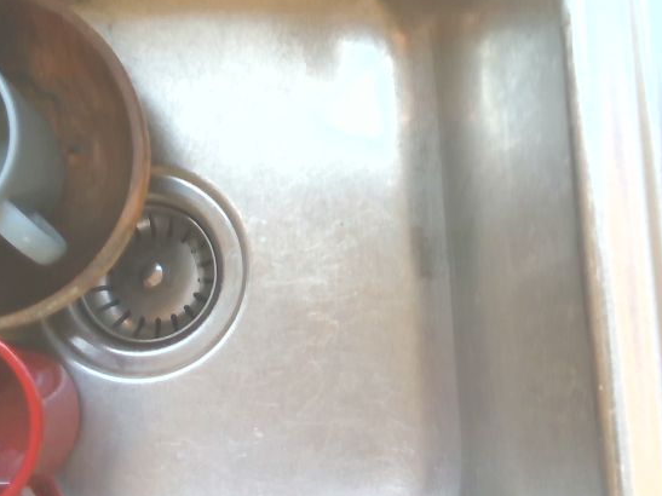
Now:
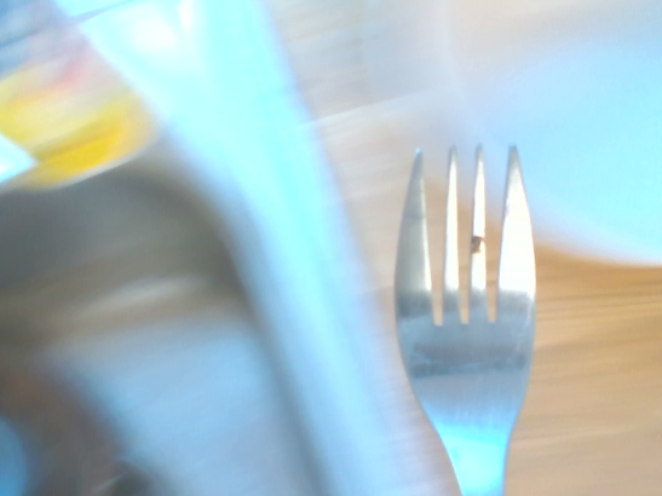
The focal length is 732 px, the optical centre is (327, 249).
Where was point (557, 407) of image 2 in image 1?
out of view
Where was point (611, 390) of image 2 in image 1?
out of view
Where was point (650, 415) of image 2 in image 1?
out of view
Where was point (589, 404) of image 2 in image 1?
out of view
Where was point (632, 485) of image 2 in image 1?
out of view
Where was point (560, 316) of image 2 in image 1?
out of view
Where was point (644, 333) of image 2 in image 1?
out of view
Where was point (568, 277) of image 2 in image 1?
out of view
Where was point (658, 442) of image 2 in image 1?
out of view
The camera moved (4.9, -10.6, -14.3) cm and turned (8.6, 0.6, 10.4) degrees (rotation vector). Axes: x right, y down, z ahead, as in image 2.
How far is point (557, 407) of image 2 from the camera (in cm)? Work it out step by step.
Match in image 1: out of view, so can't triangulate
Estimated depth ~ 37.4 cm
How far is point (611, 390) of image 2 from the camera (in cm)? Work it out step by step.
Match in image 1: out of view, so can't triangulate
Estimated depth ~ 37.4 cm
